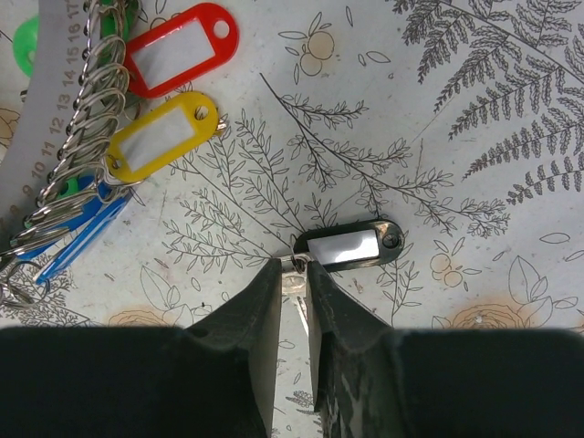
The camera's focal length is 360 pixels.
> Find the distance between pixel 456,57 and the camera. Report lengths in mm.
132 millimeters
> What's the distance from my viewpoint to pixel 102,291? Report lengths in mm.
174 millimeters
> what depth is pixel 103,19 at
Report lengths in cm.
10.9 centimeters
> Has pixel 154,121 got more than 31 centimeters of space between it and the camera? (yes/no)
No
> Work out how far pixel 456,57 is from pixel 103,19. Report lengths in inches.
4.8 inches
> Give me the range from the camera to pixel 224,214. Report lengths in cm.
15.7 centimeters
